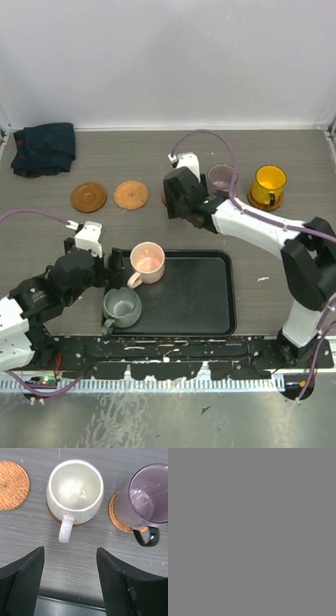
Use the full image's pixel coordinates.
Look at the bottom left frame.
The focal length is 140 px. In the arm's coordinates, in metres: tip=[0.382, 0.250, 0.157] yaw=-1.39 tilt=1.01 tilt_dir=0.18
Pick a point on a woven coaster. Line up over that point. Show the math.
Woven coaster: at (115, 516)
Where the gripper would land: (71, 551)
Error right in the picture ~ 0.091 m
Error up in the picture ~ 0.069 m
Picture right, in the arm's axes = (cos(yaw), sin(yaw)) = (cos(-1.39), sin(-1.39)) = (0.180, -0.984)
Picture up, in the arm's axes = (-sin(yaw), cos(yaw)) = (0.984, 0.180)
Move = error right * picture right + error up * picture up = 0.091 * (0.180, -0.984) + 0.069 * (0.984, 0.180) = (0.084, -0.077) m
New position = tip + move = (0.382, 0.250) + (0.084, -0.077) = (0.466, 0.173) m
Length of the move = sqrt(0.084**2 + (-0.077)**2) = 0.114 m
Lined up to begin with (within 0.02 m)? 0.114 >= 0.02, so no
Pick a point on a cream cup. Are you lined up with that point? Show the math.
Cream cup: at (75, 486)
Where the gripper would land: (71, 551)
Error right in the picture ~ 0.009 m
Error up in the picture ~ 0.110 m
Picture right, in the arm's axes = (cos(yaw), sin(yaw)) = (cos(-1.39), sin(-1.39)) = (0.180, -0.984)
Picture up, in the arm's axes = (-sin(yaw), cos(yaw)) = (0.984, 0.180)
Move = error right * picture right + error up * picture up = 0.009 * (0.180, -0.984) + 0.110 * (0.984, 0.180) = (0.110, 0.011) m
New position = tip + move = (0.382, 0.250) + (0.110, 0.011) = (0.492, 0.261) m
Length of the move = sqrt(0.110**2 + 0.011**2) = 0.111 m
Lined up (within 0.02 m)? 0.111 >= 0.02, so no
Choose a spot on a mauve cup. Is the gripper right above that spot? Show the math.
Mauve cup: at (152, 495)
Where the gripper would land: (71, 551)
Error right in the picture ~ 0.159 m
Error up in the picture ~ 0.106 m
Picture right, in the arm's axes = (cos(yaw), sin(yaw)) = (cos(-1.39), sin(-1.39)) = (0.180, -0.984)
Picture up, in the arm's axes = (-sin(yaw), cos(yaw)) = (0.984, 0.180)
Move = error right * picture right + error up * picture up = 0.159 * (0.180, -0.984) + 0.106 * (0.984, 0.180) = (0.133, -0.137) m
New position = tip + move = (0.382, 0.250) + (0.133, -0.137) = (0.515, 0.113) m
Length of the move = sqrt(0.133**2 + (-0.137)**2) = 0.191 m
Lined up (within 0.02 m)? 0.191 >= 0.02, so no
